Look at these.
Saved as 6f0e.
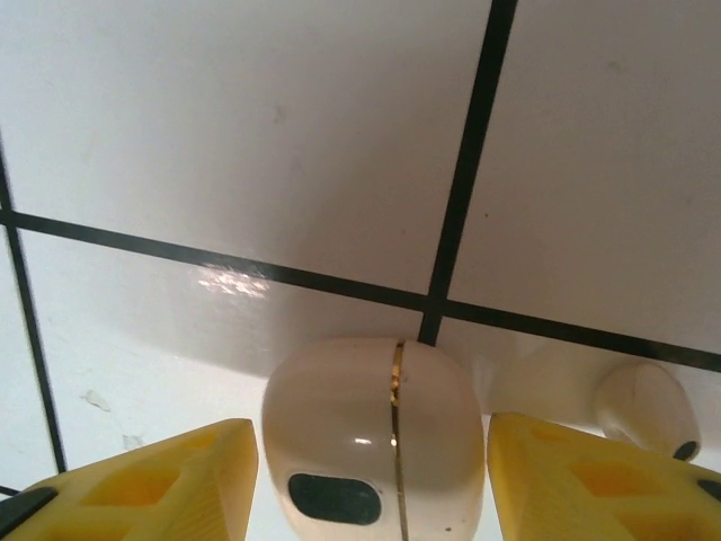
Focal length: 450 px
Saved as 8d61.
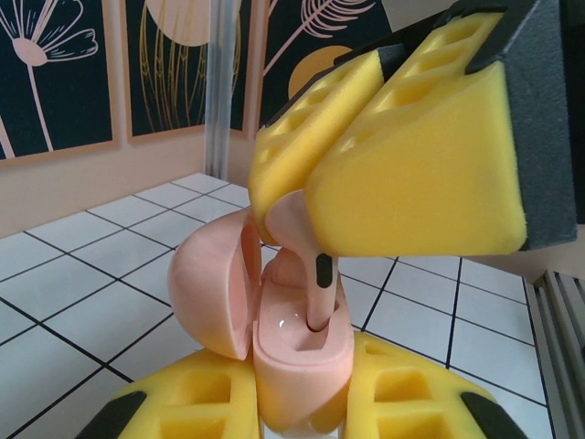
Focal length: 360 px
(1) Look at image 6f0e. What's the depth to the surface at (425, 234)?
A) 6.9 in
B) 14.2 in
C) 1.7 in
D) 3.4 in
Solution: D
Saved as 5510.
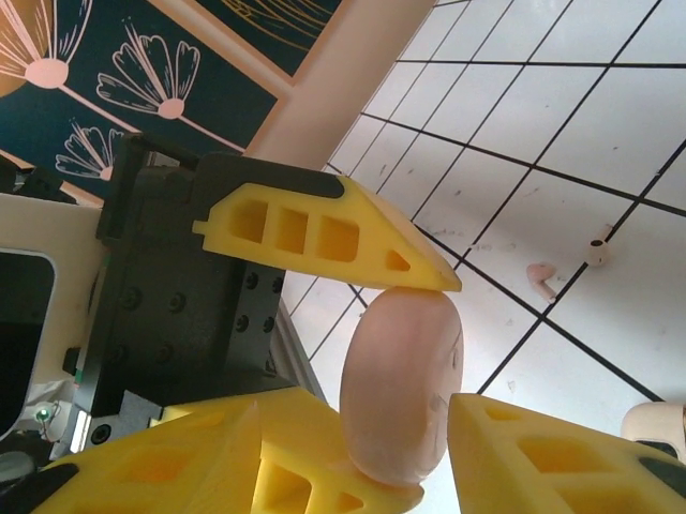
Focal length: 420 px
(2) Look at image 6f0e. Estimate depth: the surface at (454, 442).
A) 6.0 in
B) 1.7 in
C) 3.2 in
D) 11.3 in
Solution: C
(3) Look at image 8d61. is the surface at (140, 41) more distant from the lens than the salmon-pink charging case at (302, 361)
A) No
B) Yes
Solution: B
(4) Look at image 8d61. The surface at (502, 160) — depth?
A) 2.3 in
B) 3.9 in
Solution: A
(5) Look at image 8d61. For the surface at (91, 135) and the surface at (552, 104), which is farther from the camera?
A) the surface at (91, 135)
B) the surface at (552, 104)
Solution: A
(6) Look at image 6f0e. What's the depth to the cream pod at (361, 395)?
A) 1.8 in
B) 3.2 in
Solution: B
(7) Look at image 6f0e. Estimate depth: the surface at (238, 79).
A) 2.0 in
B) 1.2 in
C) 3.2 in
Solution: C
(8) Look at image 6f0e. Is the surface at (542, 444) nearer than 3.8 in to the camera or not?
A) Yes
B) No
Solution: A
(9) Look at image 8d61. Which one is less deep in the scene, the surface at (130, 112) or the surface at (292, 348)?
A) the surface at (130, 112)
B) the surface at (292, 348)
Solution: B
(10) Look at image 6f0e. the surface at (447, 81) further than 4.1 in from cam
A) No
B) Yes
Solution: A
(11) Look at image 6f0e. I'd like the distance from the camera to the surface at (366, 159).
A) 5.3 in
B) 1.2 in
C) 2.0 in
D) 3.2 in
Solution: D
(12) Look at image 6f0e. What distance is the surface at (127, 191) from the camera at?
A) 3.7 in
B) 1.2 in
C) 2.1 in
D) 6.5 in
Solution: A
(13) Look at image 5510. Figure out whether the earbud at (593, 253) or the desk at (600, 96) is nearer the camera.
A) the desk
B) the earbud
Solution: B
